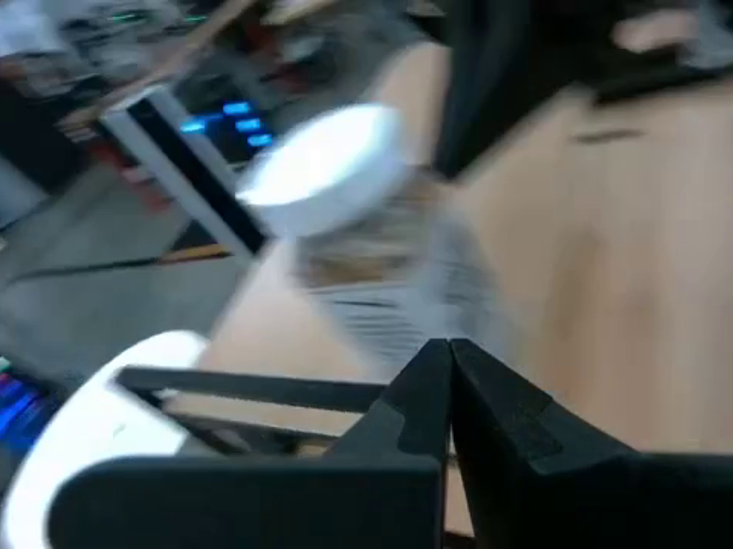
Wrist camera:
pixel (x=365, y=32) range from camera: 14.0 feet
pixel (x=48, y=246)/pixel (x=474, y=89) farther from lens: pixel (x=48, y=246)
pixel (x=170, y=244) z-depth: 10.8 feet
